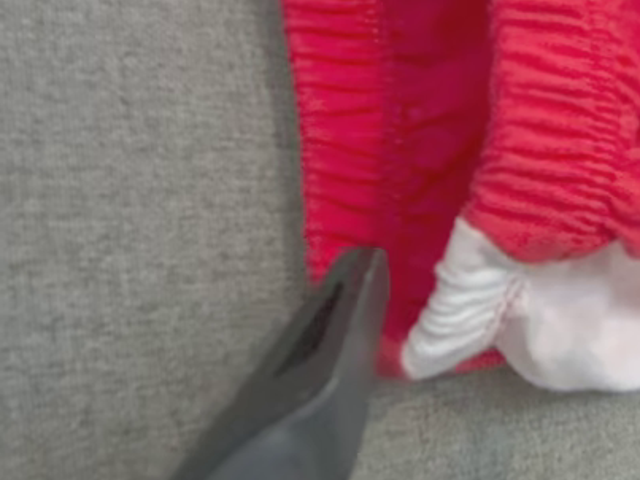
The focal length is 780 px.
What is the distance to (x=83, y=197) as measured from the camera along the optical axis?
110 mm

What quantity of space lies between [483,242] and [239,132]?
44 millimetres

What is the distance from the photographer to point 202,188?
117mm

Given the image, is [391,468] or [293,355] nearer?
[293,355]

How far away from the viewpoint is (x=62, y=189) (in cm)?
11.0

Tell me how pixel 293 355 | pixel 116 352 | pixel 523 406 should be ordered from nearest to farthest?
pixel 293 355 → pixel 116 352 → pixel 523 406

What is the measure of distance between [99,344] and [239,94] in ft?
0.134

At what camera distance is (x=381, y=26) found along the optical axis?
0.422ft

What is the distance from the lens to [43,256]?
4.22 inches

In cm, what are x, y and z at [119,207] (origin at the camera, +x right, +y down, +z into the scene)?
(-2.6, -0.4, 11.2)

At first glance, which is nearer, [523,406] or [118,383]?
[118,383]

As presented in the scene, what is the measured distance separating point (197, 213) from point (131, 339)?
0.76 inches

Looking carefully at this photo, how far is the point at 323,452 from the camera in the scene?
0.266 feet

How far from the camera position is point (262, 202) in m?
0.120

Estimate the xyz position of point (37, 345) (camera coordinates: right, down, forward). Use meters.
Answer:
(-0.034, 0.013, 0.105)

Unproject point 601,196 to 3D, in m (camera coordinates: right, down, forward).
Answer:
(0.036, -0.006, 0.095)

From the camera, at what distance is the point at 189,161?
11.7 centimetres

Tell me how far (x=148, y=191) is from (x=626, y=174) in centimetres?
6.5

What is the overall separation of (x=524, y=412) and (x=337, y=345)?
0.058 m

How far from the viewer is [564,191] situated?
94 mm

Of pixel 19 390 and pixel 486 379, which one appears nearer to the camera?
pixel 19 390

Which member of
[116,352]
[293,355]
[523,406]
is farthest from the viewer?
[523,406]

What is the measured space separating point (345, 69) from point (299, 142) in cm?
1.4
